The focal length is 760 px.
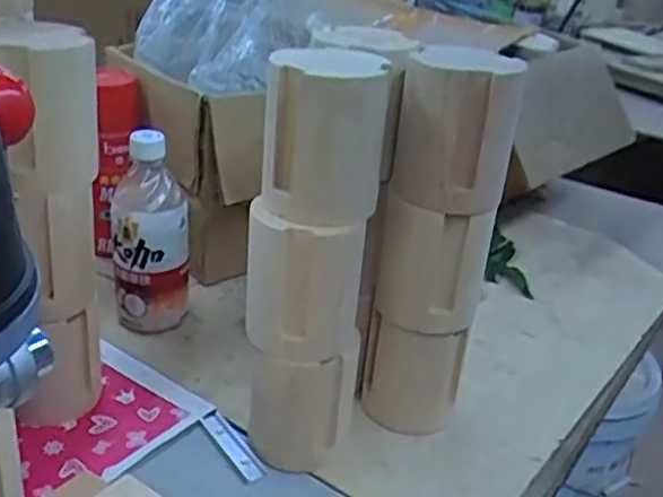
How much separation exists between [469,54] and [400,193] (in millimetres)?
115

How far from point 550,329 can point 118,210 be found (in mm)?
446

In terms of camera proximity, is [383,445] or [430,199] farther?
[383,445]

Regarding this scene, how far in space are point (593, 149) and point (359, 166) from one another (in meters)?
0.613

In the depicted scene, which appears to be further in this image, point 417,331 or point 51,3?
point 51,3

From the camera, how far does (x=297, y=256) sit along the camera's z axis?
0.489 metres

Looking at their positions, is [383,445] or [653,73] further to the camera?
[653,73]

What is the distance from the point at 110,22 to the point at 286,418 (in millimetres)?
817

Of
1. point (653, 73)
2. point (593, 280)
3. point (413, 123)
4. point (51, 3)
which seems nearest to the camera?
point (413, 123)

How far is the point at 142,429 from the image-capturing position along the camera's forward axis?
0.586m

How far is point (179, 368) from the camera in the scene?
667 millimetres

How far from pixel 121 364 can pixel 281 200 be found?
27.5 centimetres

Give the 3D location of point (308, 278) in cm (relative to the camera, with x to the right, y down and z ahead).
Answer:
(-1.5, 2.0, 49.6)

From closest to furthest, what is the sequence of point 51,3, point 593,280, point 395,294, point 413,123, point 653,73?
point 413,123
point 395,294
point 593,280
point 51,3
point 653,73

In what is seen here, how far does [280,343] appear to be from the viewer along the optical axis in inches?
20.46

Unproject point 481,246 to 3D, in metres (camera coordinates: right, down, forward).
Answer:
(0.109, -0.001, 0.557)

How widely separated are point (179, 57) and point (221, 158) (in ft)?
0.615

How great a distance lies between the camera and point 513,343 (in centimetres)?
75.2

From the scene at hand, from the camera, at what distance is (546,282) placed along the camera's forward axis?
34.65 inches

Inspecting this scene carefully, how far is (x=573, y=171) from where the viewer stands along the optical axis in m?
1.060

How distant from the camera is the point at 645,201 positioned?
112.2cm

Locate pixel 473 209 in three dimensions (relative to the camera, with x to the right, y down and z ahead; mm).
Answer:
(99, -27, 530)

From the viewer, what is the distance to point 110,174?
0.770m
